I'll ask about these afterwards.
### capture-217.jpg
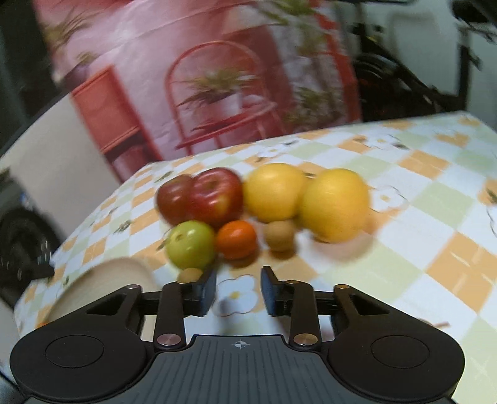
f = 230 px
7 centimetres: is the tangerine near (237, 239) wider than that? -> no
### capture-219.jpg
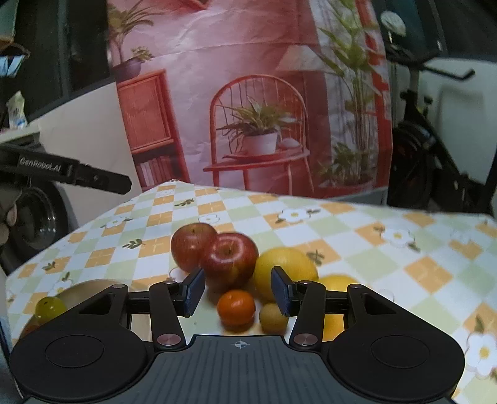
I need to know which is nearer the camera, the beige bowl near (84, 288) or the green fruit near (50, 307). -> the green fruit
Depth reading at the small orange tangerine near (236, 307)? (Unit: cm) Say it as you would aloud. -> twenty centimetres
